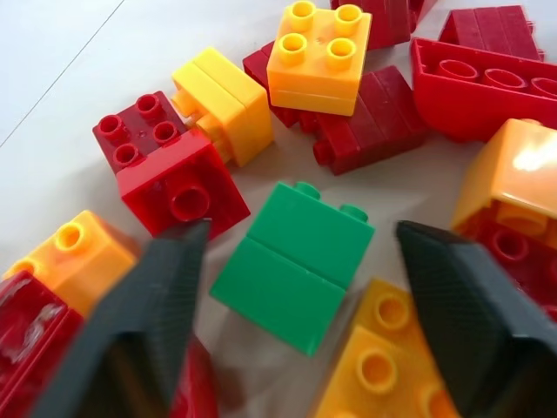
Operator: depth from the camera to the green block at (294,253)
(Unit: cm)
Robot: Roughly 9.3 centimetres
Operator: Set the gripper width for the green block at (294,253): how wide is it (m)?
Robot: Roughly 0.019 metres
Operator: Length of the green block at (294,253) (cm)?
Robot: Roughly 3.1 centimetres
